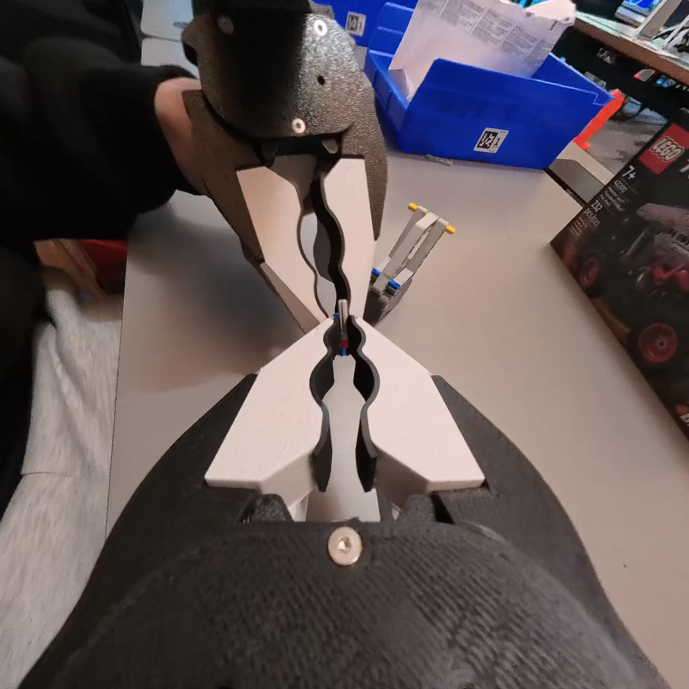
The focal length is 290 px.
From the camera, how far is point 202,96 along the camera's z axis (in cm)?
12.1

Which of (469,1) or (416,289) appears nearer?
(416,289)

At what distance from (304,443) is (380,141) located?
0.152 metres

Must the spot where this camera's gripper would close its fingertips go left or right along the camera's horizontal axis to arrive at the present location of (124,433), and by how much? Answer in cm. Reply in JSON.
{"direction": "left", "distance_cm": 12.3}

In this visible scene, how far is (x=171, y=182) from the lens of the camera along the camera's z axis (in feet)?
0.665

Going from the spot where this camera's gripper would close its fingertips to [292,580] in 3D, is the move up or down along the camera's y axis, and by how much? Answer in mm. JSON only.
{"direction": "down", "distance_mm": 52}

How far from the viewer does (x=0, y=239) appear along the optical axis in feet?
0.723

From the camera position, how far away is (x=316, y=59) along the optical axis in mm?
129

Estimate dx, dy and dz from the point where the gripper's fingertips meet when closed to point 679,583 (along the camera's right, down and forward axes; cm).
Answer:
(20.7, 16.2, 2.6)

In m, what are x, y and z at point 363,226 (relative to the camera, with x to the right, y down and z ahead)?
(0.010, -0.062, 0.152)

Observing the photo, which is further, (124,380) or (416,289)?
(416,289)

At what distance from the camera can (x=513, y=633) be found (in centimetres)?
4.1

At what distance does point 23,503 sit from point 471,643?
243mm

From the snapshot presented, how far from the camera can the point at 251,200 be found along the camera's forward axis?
5.23 inches

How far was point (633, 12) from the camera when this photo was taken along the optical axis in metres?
3.124

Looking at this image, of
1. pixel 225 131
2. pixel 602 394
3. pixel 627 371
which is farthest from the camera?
pixel 627 371

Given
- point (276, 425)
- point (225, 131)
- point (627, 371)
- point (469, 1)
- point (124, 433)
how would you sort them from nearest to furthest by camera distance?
point (276, 425)
point (225, 131)
point (124, 433)
point (627, 371)
point (469, 1)

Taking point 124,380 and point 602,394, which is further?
point 602,394

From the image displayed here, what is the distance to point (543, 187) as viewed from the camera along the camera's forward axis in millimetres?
443

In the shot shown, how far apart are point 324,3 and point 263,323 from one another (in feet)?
2.420

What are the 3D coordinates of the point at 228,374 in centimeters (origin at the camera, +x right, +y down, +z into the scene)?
(-7.7, 2.0, 19.2)

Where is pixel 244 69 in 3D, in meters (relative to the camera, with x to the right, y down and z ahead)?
(-0.042, -0.115, 0.120)

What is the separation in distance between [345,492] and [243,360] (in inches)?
4.22

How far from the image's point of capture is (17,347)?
0.634 feet

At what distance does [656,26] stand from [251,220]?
7.388ft

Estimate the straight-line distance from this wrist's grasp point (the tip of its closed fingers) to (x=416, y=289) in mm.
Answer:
141

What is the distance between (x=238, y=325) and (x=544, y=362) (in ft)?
0.851
